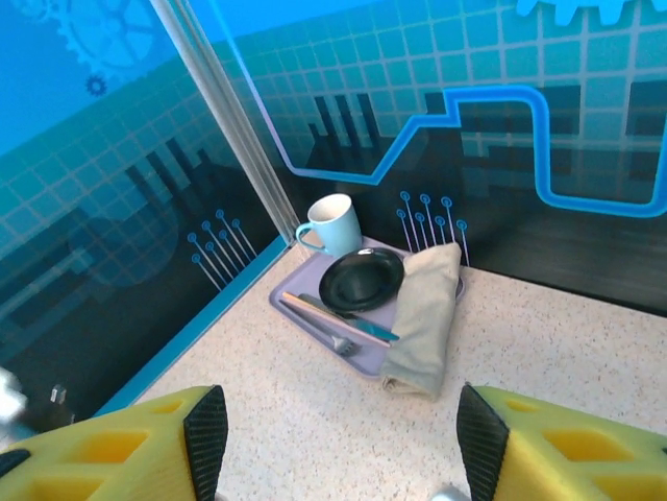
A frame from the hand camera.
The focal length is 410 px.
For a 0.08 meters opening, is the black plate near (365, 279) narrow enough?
no
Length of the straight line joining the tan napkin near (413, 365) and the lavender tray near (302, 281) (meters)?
approx. 0.305 meters
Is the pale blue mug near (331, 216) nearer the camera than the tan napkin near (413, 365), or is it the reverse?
the tan napkin
